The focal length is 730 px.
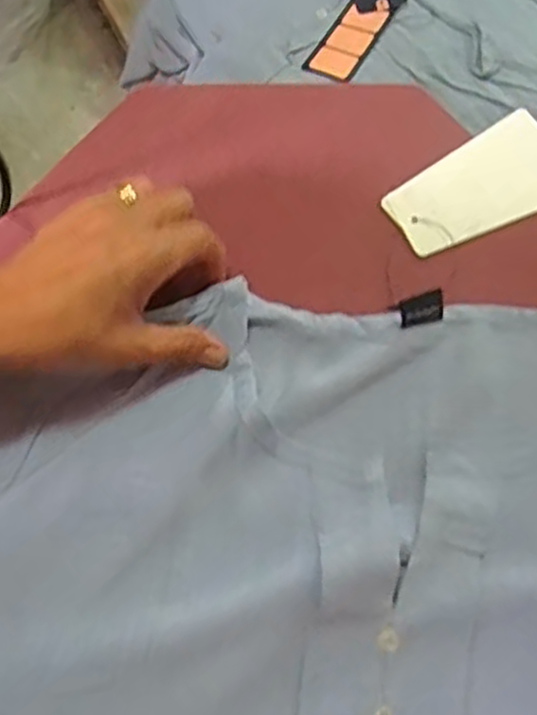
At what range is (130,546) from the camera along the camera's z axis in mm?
365

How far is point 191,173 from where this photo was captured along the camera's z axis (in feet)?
1.470

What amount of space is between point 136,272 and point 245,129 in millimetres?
155

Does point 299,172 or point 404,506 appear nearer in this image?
point 404,506

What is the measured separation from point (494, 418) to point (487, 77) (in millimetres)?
365

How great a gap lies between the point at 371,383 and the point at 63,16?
1392mm

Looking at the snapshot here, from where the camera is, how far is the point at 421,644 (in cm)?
35.9

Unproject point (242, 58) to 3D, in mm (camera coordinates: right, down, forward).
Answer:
(-23, -266, 647)

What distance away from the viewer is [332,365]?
1.324ft

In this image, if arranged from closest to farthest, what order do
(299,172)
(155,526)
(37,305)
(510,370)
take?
(37,305) < (155,526) < (510,370) < (299,172)

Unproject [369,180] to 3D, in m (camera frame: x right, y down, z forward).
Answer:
(0.062, -0.109, 0.448)

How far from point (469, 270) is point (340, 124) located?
0.401 ft

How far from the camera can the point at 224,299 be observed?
40.7 centimetres

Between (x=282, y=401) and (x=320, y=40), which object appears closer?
(x=282, y=401)

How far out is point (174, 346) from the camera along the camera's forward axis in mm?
382

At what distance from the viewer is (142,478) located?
1.237 feet

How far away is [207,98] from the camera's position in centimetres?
45.9

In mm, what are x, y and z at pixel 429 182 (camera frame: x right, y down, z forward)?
(98, -107, 450)

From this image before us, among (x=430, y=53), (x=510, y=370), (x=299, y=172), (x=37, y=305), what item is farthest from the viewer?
(x=430, y=53)

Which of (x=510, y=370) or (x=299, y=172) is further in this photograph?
(x=299, y=172)

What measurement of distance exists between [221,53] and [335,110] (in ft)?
0.801

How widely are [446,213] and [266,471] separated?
0.191 meters

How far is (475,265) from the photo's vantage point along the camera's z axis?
437mm
